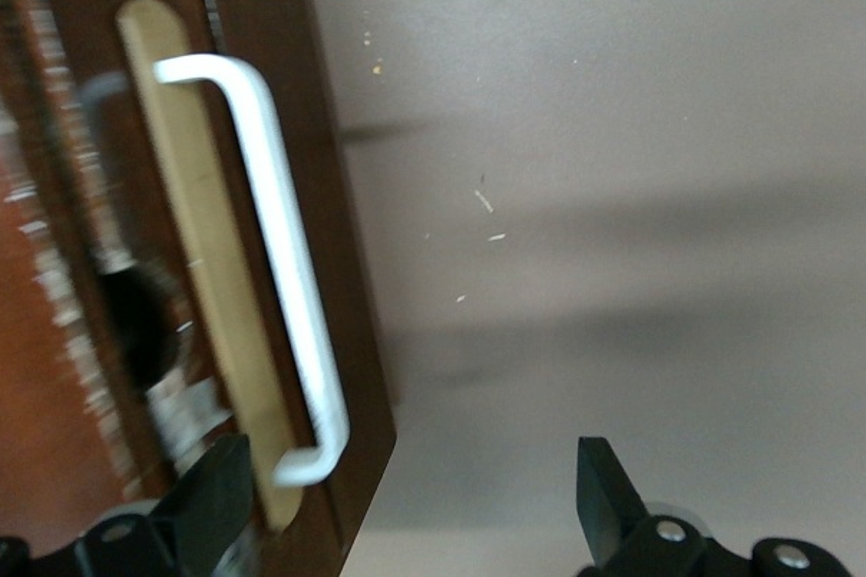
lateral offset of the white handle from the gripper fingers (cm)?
I'd say 4.7cm to the left.
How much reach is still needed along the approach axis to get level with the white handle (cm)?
5.2cm forward.
